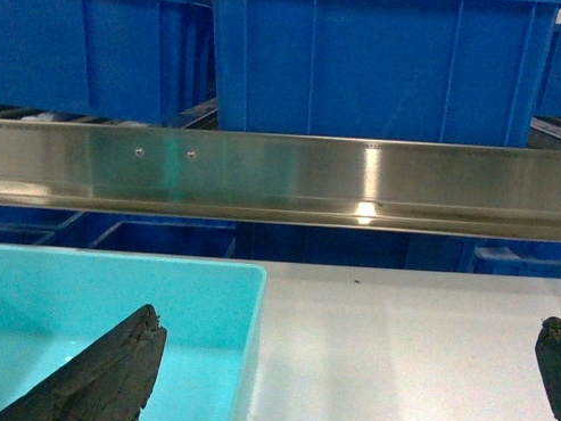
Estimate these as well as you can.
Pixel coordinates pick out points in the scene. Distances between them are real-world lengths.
d(the point at (529, 121), the point at (260, 389)): 37.7 cm
distance from camera to the point at (126, 380): 8.8 cm
the point at (13, 407) distance from viewpoint: 7.1 cm
estimated 3D distance, the point at (255, 214) to the point at (190, 379): 18.1 cm
distance camera to the point at (529, 121): 45.8 cm
the point at (190, 379) z distance from camera: 41.6 cm
